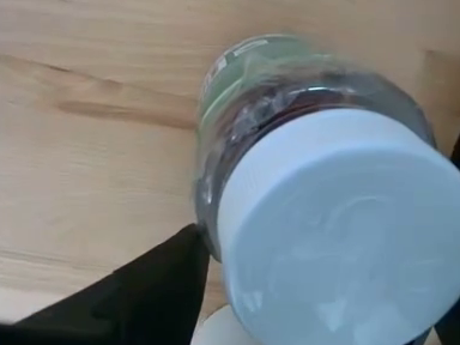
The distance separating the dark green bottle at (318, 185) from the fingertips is 1.8 in.
